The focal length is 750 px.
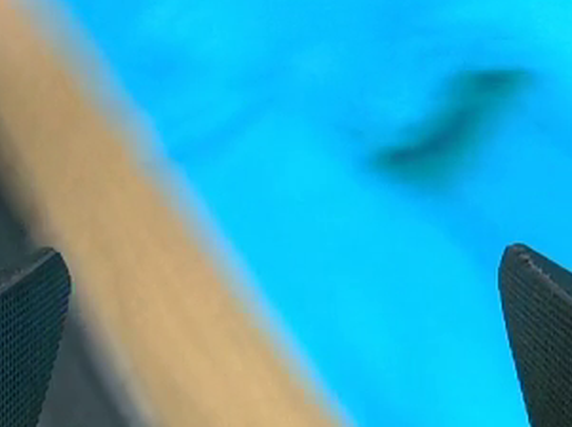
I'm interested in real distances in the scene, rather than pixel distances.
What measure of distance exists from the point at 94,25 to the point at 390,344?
21.1cm

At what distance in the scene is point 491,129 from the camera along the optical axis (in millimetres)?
267

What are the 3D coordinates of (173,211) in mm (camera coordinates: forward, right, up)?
(337, -50, 1)

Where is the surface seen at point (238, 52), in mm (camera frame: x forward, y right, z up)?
(320, -20, 70)

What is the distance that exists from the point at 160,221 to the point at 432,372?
139 millimetres

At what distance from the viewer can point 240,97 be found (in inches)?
12.57

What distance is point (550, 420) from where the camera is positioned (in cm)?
11.9

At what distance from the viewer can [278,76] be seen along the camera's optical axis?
310 mm

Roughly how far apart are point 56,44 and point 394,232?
0.672 ft

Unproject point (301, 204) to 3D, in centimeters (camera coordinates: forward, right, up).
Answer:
(30.3, 0.6, 0.4)

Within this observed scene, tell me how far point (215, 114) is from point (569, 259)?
157 millimetres

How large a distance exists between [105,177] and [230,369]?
0.361 feet

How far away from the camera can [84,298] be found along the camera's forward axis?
359mm

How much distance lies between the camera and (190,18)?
33.3cm

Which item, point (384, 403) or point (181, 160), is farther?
point (181, 160)

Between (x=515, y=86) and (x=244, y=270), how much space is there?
133mm

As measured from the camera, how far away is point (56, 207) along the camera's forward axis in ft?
1.216

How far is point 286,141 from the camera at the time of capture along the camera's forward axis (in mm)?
307

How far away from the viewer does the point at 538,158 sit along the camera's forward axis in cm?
25.9

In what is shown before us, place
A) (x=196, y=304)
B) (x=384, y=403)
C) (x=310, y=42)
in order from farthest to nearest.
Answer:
(x=196, y=304) → (x=310, y=42) → (x=384, y=403)

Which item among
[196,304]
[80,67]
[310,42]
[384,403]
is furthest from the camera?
[80,67]

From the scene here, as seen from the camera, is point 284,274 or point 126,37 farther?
point 126,37
